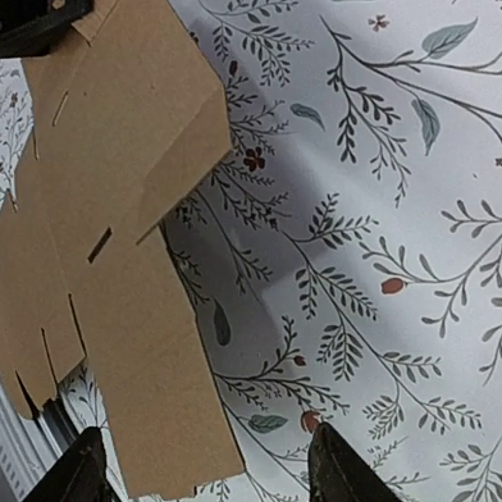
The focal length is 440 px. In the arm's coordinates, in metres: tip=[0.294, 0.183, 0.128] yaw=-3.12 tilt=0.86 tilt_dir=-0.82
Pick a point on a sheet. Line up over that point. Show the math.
Sheet: at (392, 256)
Where the gripper would land: (367, 365)
Error right in the picture ≈ 0.014 m
Error up in the picture ≈ 0.051 m
Picture right, in the arm's axes = (cos(yaw), sin(yaw)) = (cos(-3.12), sin(-3.12)) = (-1.000, -0.022)
Picture up, in the arm's axes = (-sin(yaw), cos(yaw)) = (0.022, -1.000)
Move = error right × picture right + error up × picture up = 0.014 × (-1.000, -0.022) + 0.051 × (0.022, -1.000) = (-0.013, -0.051) m
Target = tip + move = (0.294, 0.183) + (-0.013, -0.051) = (0.281, 0.132) m
Distance to move = √((-0.013)² + (-0.051)²) = 0.053 m
Already lined up (within 0.02 m)? 0.053 ≥ 0.02, so no
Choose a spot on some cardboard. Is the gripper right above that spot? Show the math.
Cardboard: at (81, 282)
Where the gripper would land: (367, 365)
Error right in the picture ≈ -0.136 m
Error up in the picture ≈ 0.045 m
Picture right, in the arm's axes = (cos(yaw), sin(yaw)) = (cos(-3.12), sin(-3.12)) = (-1.000, -0.022)
Picture up, in the arm's axes = (-sin(yaw), cos(yaw)) = (0.022, -1.000)
Move = error right × picture right + error up × picture up = -0.136 × (-1.000, -0.022) + 0.045 × (0.022, -1.000) = (0.137, -0.042) m
Target = tip + move = (0.294, 0.183) + (0.137, -0.042) = (0.431, 0.141) m
Distance to move = √(0.137² + (-0.042)²) = 0.143 m
Lined up (within 0.02 m)? 0.143 ≥ 0.02, so no
